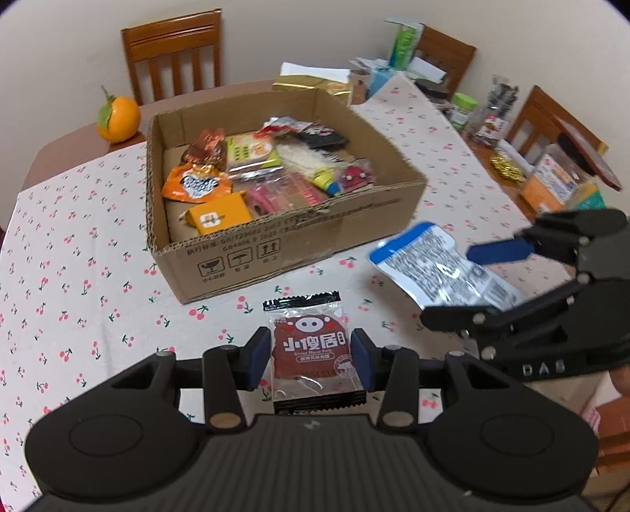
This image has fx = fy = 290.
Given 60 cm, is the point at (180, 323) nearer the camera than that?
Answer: yes
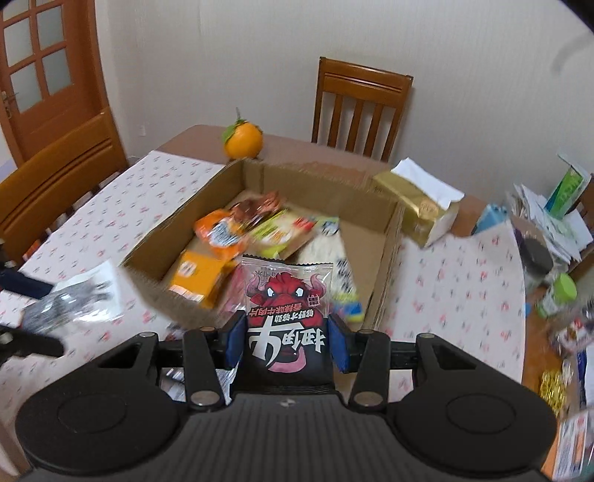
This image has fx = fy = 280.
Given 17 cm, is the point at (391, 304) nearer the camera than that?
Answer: no
